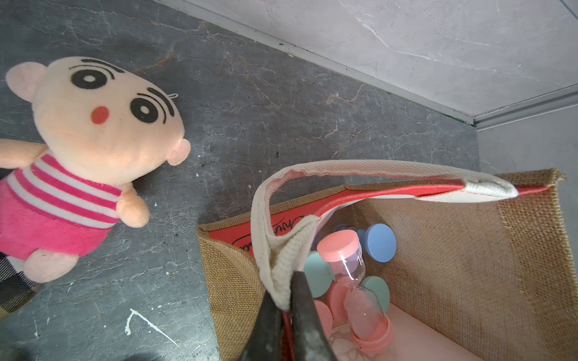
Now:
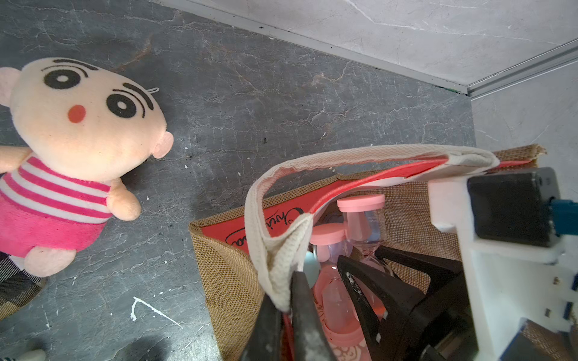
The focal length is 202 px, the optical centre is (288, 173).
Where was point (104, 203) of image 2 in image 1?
[113, 207]
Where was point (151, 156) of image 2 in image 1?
[165, 162]
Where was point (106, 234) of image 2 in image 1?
[109, 239]
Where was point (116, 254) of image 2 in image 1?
[117, 261]
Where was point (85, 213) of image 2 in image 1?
[93, 217]
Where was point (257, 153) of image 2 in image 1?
[269, 167]
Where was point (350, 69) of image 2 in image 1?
[364, 92]
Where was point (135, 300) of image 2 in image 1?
[132, 312]
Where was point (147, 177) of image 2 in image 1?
[157, 182]
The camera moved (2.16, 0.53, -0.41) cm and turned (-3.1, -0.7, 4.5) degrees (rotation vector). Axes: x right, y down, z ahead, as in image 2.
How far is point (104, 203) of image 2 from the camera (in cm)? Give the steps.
Same point in image 1: (113, 207)
Lens distortion: small
Without the rotation = (113, 207) rotated by (3.1, 0.7, -4.5) degrees = (122, 209)
Parallax in x = 122 - 104 = 18 px
Pixels from centre = 122 - 288 = -166 px
Depth = (focal length · move right - pixels from centre · move ahead) / parallax = (202 · 2.16 - (-166) · (-0.41)) / 18 = (436.32 - 68.06) / 18 = 368.26 / 18 = 20.5 cm
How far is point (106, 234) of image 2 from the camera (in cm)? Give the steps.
Same point in image 1: (109, 239)
Lens distortion: small
Without the rotation = (109, 239) rotated by (3.1, 0.7, -4.5) degrees = (122, 240)
Parallax in x = 122 - 106 = 16 px
Pixels from centre = 122 - 288 = -166 px
Depth = (focal length · move right - pixels from centre · move ahead) / parallax = (202 · 2.16 - (-166) · (-0.41)) / 16 = (436.32 - 68.06) / 16 = 368.26 / 16 = 23.0 cm
